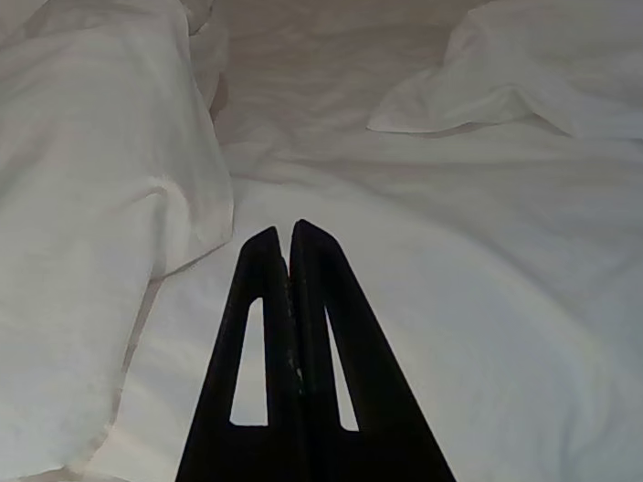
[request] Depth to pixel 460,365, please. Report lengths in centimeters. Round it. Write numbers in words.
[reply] Thirty-eight centimetres
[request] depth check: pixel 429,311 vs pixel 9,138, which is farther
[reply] Pixel 429,311
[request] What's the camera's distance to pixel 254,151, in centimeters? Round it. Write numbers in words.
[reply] Fifty centimetres
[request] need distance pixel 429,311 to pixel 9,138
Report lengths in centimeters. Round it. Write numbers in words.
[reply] Twenty-nine centimetres
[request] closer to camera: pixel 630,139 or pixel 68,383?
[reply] Pixel 68,383
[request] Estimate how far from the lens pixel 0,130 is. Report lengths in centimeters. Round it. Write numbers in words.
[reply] Thirty-four centimetres
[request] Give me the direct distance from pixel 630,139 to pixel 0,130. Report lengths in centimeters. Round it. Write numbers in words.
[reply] Forty-five centimetres
